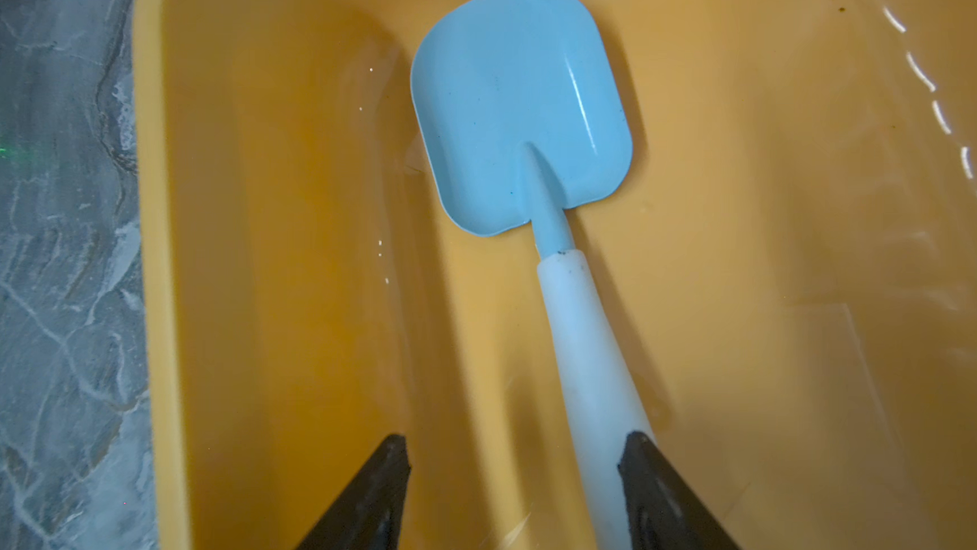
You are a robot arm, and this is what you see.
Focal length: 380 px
**Question:** Suppose you drive the end effector forward by 5 cm. Would you still come up short of the blue shovel?
**Answer:** yes

**Question:** The blue shovel — how much sideways and how much up or down to line up? [cm] Round it. Answer in a sentence.
**Answer:** The planar move that aligns the end effector with the blue shovel is 1 cm to the left and 7 cm up.

